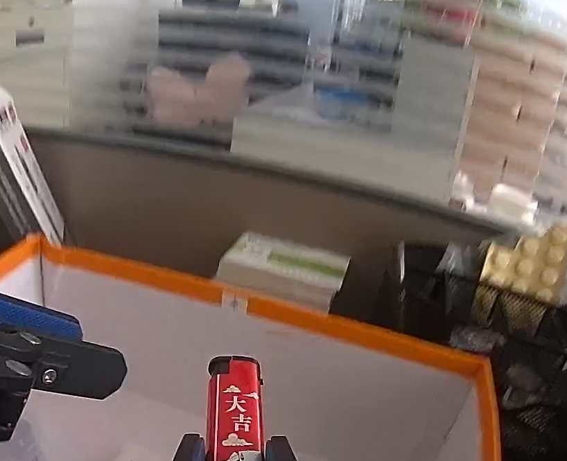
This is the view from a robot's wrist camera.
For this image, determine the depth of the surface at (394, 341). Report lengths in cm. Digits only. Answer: 26.3
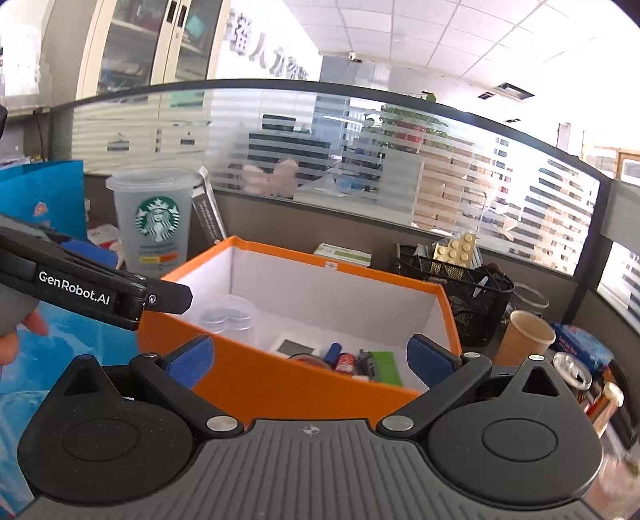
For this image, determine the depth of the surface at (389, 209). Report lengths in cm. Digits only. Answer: 49.3
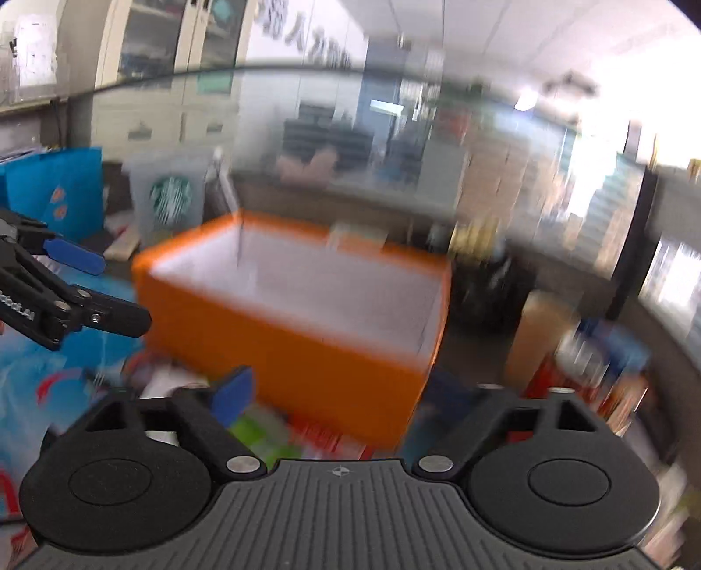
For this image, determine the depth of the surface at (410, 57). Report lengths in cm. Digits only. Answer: 389.7
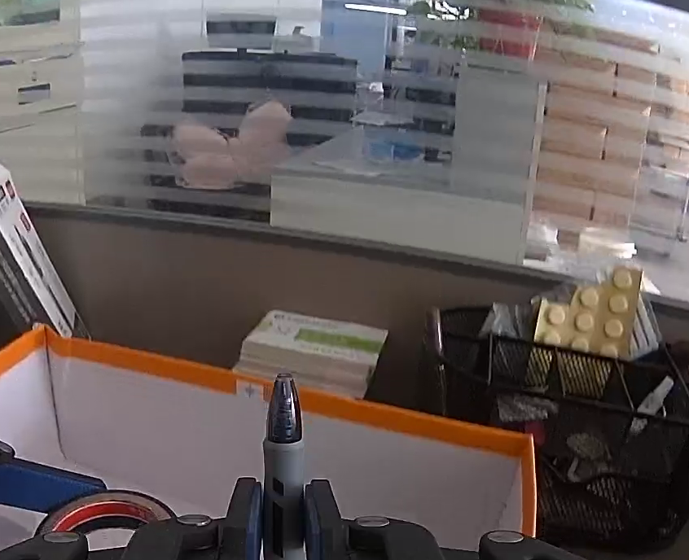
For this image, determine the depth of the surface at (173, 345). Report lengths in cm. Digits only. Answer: 49.9
